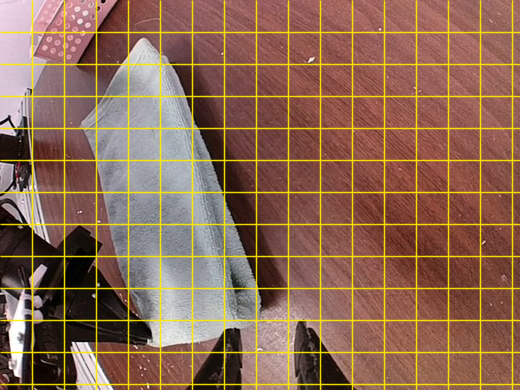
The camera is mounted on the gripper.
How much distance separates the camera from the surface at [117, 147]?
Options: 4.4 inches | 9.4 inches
9.4 inches
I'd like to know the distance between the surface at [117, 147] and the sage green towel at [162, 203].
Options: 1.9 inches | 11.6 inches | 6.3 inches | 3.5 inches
3.5 inches
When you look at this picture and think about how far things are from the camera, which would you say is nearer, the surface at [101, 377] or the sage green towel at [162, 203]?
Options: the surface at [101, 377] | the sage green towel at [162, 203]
the sage green towel at [162, 203]
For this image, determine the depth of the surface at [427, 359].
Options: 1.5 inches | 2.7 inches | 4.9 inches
4.9 inches
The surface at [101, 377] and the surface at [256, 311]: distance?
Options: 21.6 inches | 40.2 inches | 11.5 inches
11.5 inches
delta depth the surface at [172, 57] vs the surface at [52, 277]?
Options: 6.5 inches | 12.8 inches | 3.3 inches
3.3 inches
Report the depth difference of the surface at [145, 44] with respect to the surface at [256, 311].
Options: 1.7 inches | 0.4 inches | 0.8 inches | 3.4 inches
1.7 inches
